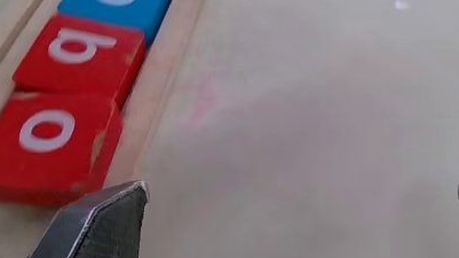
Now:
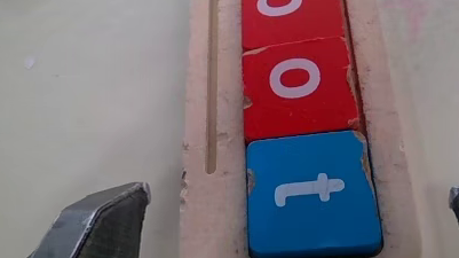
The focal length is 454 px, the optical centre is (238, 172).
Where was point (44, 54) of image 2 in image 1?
out of view
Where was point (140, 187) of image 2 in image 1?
on the gripper
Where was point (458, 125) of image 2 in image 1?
out of view
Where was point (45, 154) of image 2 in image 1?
out of view
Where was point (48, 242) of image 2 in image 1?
on the gripper
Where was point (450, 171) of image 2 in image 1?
out of view
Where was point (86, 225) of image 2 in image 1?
on the gripper
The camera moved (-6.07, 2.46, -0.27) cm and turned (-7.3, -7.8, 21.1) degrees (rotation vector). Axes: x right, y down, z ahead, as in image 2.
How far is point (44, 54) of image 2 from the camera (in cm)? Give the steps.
In image 1: out of view, so can't triangulate
Estimated depth ≈ 15.3 cm
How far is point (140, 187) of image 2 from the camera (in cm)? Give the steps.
In image 1: it moves with the camera, so can't triangulate
Estimated depth ≈ 9.8 cm
